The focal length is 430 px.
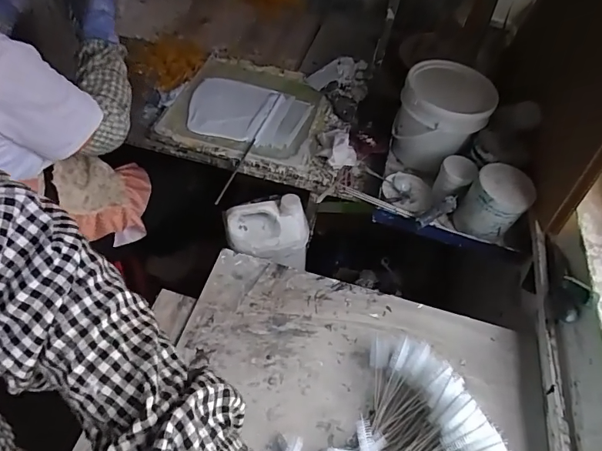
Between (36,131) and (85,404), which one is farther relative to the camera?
(36,131)

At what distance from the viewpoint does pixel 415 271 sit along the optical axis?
122.8 cm

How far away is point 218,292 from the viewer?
29.59 inches

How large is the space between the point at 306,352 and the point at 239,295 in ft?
0.502

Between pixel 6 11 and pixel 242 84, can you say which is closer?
pixel 6 11

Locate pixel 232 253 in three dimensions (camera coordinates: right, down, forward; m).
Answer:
(-0.126, 0.051, 0.790)

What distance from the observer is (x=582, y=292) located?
2.091 ft

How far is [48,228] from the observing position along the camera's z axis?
0.290 metres

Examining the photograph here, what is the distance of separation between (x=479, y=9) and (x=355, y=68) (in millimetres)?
349

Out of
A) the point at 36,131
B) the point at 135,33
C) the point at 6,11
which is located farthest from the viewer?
the point at 135,33

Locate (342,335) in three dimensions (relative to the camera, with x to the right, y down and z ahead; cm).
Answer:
(6.9, 18.4, 72.6)

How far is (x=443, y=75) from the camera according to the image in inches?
34.92

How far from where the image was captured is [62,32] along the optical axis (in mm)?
891

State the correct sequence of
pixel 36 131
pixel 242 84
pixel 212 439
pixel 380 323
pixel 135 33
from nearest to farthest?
1. pixel 212 439
2. pixel 36 131
3. pixel 380 323
4. pixel 242 84
5. pixel 135 33

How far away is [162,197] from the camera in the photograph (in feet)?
3.695

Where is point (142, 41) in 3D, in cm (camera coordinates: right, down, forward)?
(-43.3, -50.2, 117.8)

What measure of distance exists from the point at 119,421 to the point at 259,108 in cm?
88.7

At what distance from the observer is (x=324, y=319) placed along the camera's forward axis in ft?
2.428

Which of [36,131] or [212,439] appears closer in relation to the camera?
[212,439]

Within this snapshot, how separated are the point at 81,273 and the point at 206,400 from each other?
0.410 ft

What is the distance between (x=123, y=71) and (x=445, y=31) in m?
0.842

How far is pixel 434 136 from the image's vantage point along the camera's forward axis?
881mm

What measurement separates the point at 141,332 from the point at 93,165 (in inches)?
29.28
